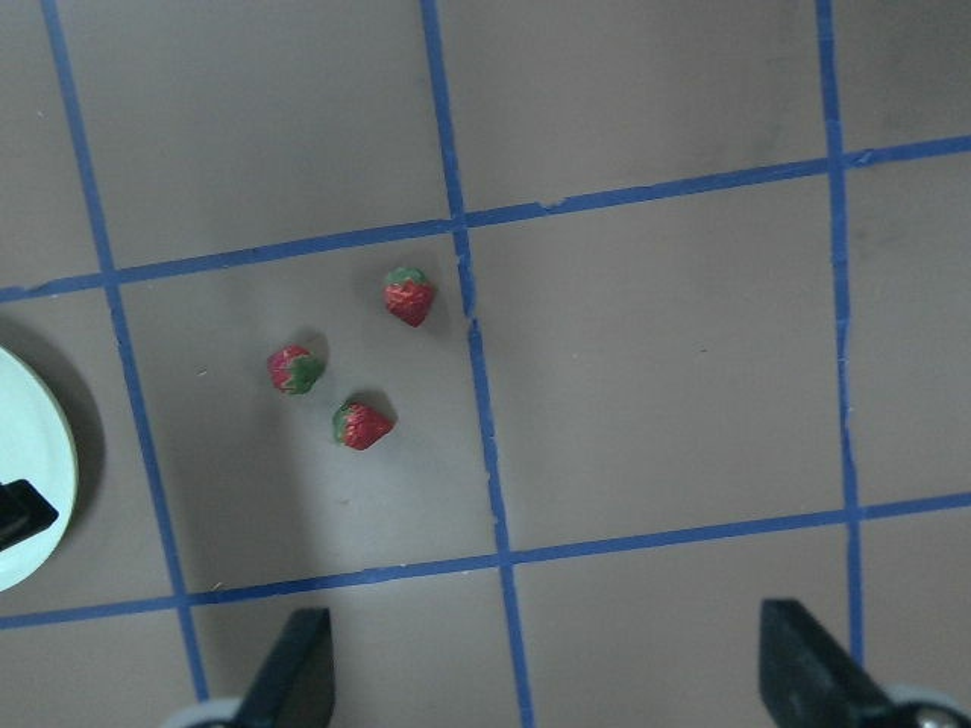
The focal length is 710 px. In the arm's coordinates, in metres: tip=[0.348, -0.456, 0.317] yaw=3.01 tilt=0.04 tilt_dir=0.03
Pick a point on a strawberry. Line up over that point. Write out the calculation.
Strawberry: at (410, 294)
Spot straight below the gripper: (530, 397)
Error right in the picture ≈ -0.074 m
Error up in the picture ≈ 0.072 m
Picture right, in the arm's axes = (cos(yaw), sin(yaw)) = (cos(3.01), sin(3.01)) = (-0.991, 0.131)
Picture up, in the arm's axes = (-sin(yaw), cos(yaw)) = (-0.131, -0.991)
Move = error right * picture right + error up * picture up = -0.074 * (-0.991, 0.131) + 0.072 * (-0.131, -0.991) = (0.064, -0.081) m
Target = tip + move = (0.348, -0.456) + (0.064, -0.081) = (0.412, -0.537) m
Distance to move = sqrt(0.064^2 + (-0.081)^2) = 0.103 m
Lined up to begin with (within 0.02 m)? 0.103 >= 0.02, so no
